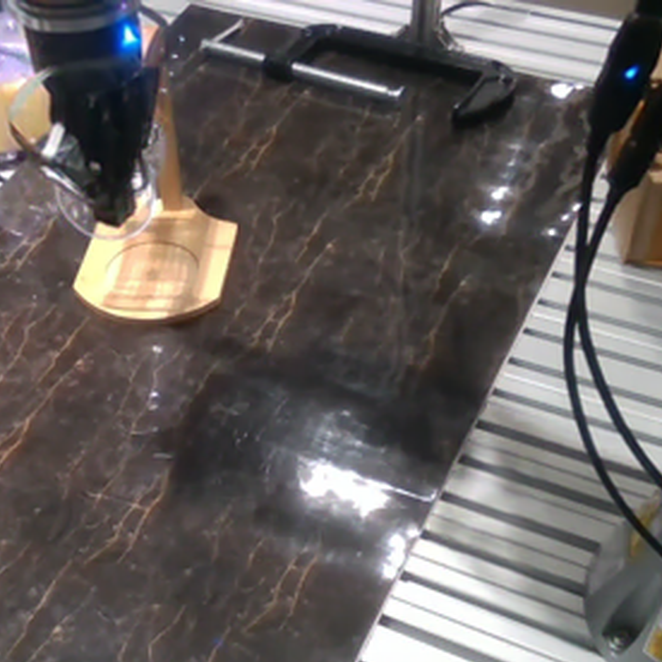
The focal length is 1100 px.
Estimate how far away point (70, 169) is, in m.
0.749
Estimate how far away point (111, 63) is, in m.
0.711
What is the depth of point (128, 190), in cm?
82.5
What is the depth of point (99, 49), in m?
0.700
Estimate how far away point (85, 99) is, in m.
0.737
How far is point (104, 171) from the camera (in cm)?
78.6
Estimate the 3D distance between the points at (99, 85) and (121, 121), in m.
0.062
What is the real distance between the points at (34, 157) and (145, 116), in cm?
10.2
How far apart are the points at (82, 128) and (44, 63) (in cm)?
5.0
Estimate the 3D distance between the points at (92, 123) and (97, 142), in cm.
1.7
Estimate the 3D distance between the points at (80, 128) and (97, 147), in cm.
2.9
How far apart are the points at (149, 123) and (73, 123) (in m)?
0.091
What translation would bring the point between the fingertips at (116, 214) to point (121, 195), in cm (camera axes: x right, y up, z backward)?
0.5, 1.3, 1.0
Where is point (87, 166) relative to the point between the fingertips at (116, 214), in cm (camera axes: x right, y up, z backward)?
-1.5, 2.6, 4.3
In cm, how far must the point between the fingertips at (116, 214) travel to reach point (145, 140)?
6.2
